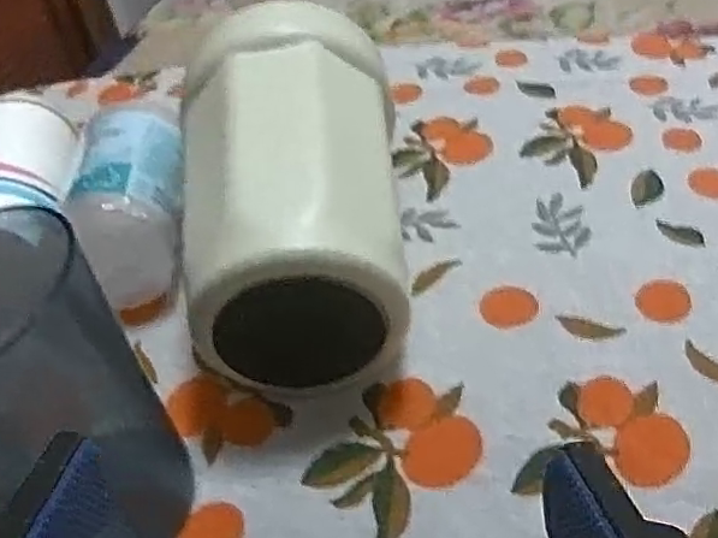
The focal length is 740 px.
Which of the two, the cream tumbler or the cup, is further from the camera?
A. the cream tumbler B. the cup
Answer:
A
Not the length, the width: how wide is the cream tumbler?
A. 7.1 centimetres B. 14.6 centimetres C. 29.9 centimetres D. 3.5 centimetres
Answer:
A
